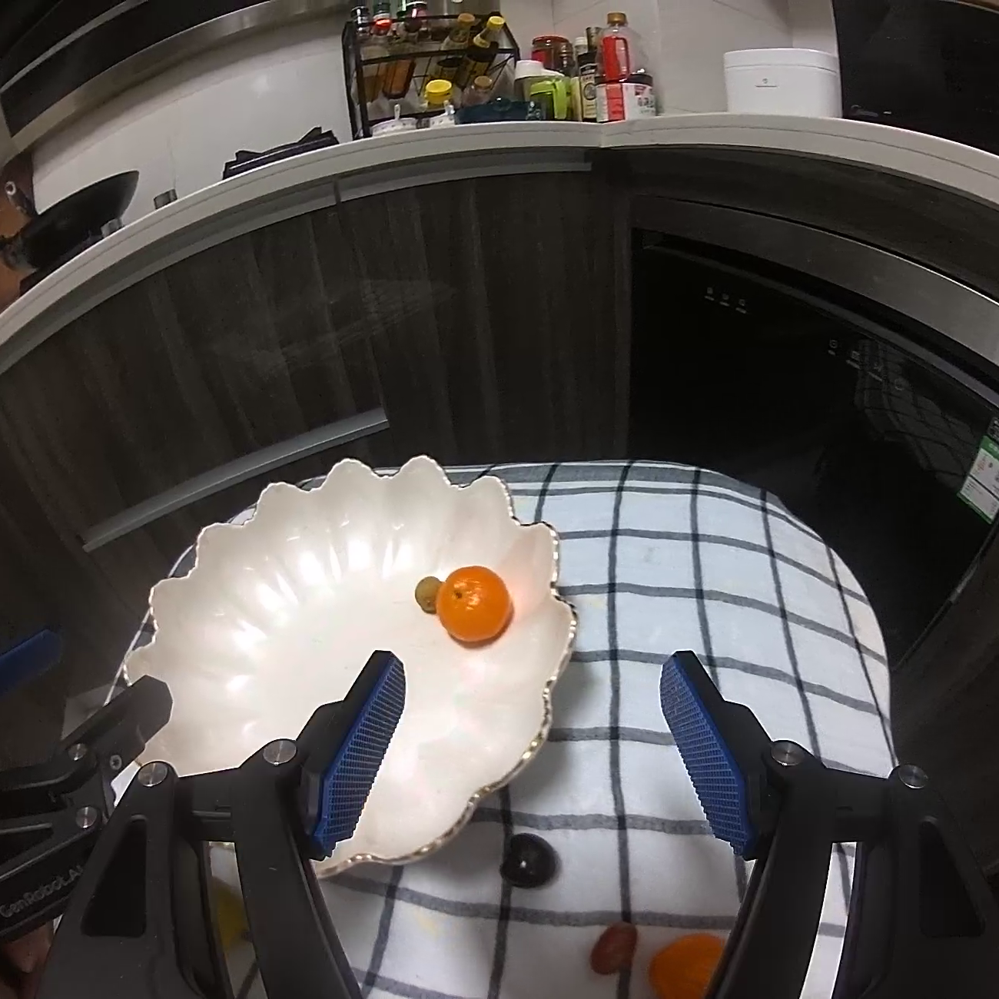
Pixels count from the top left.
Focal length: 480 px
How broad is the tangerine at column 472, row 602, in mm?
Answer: 45 mm
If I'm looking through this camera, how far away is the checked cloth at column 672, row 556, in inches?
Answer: The camera is 13.2 in from the checked cloth at column 672, row 556.
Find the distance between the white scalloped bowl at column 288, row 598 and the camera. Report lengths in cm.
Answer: That's 32.1 cm.
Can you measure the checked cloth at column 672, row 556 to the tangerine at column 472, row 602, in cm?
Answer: 15.3 cm or so.
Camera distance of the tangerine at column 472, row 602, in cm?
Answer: Roughly 27.2 cm from the viewpoint.
